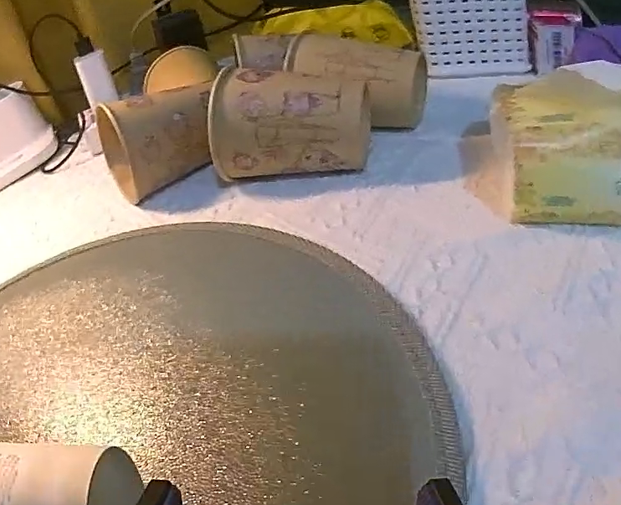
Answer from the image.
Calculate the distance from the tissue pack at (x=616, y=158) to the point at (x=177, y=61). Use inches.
13.1 inches.

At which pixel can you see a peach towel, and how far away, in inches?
Peach towel not found.

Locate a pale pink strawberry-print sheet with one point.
Not visible.

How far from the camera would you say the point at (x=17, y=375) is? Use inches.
8.4 inches.

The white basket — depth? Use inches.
15.0 inches.

